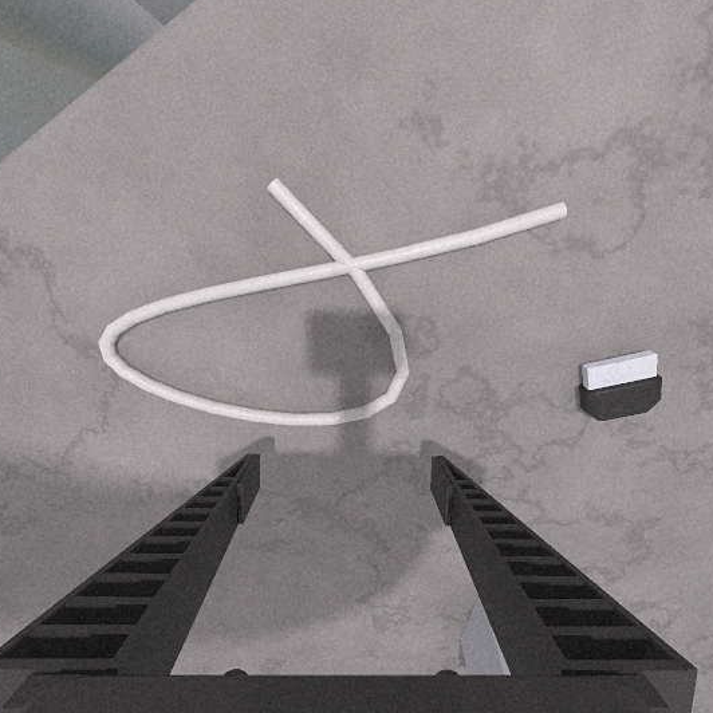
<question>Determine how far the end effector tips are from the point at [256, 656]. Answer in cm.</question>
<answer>20.8 centimeters</answer>
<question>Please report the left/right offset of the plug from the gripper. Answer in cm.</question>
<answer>right: 12.4 centimeters</answer>
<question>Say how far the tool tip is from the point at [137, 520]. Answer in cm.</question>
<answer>14.6 centimeters</answer>
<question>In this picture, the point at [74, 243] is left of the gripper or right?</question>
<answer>left</answer>
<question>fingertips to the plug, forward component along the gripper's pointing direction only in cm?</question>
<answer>0.8 centimeters</answer>
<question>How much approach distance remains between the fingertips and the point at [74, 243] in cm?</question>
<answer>1.3 centimeters</answer>
